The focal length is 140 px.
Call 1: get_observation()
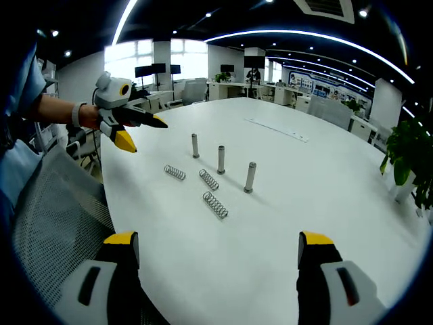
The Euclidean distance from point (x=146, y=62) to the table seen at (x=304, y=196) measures 515.5 cm.
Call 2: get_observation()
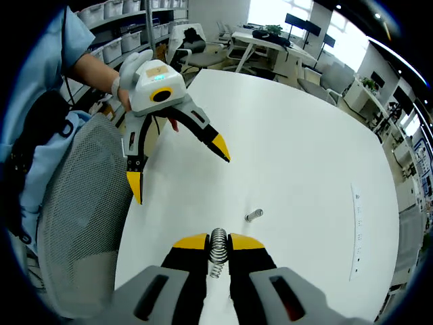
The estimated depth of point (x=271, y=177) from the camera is 29.5 cm.
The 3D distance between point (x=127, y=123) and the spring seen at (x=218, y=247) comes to 19.5 cm.
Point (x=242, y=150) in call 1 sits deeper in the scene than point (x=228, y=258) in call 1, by 22.2 cm.
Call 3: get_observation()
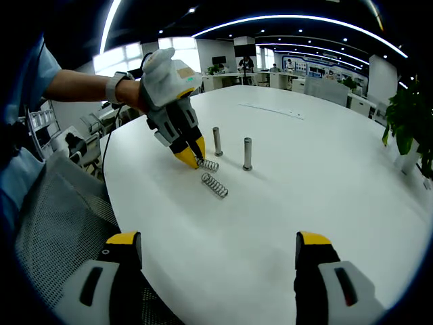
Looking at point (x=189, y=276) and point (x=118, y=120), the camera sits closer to point (x=189, y=276).
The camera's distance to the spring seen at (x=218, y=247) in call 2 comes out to 9.7 cm.
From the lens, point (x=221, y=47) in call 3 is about 448.6 cm away.
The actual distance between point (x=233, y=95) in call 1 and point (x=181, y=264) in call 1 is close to 454.8 cm.
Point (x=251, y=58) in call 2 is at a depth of 169.3 cm.
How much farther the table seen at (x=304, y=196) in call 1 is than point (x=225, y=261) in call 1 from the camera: 8.6 cm.
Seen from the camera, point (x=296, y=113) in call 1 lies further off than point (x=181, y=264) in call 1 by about 67.6 cm.
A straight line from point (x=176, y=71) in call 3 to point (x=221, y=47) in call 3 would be 661.7 cm long.
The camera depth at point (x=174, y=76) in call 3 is 14.2 cm.
